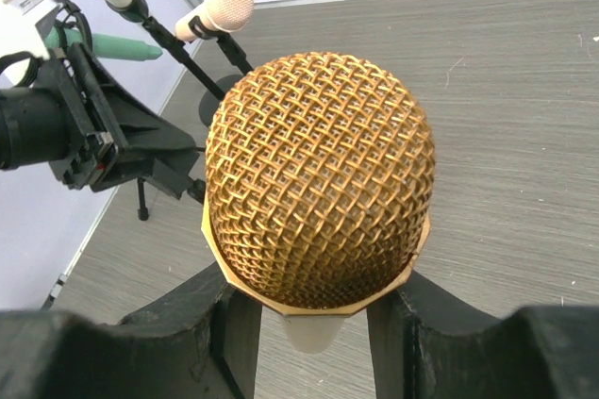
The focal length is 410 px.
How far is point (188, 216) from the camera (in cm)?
64.2
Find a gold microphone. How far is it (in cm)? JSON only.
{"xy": [319, 157], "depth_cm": 7.5}
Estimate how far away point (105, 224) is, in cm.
72.4
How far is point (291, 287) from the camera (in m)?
0.083
